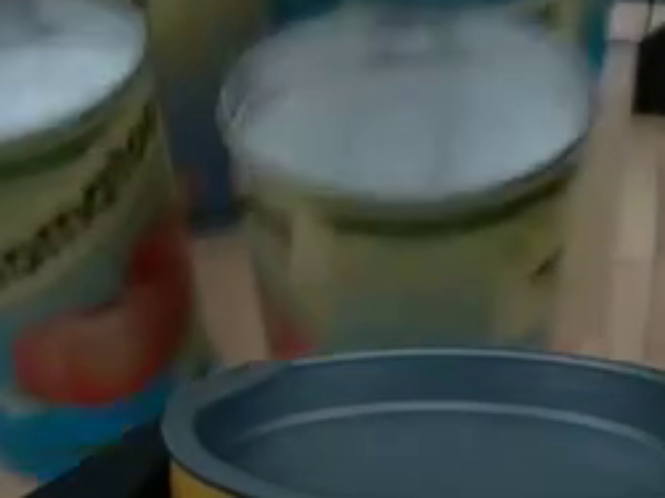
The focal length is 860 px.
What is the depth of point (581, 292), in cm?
47.6
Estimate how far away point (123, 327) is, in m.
0.21
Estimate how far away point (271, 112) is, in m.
0.16
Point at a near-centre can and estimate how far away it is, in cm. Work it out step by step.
Pixel: (409, 112)
Edge pixels: (242, 182), (573, 171)
Span in the image = √((573 - 242)² + (182 - 171)²) = 331 px
True span ≈ 6.1 cm
Depth = focal length · true span / span in the image = 860 · 6.1 / 331 = 15.8 cm
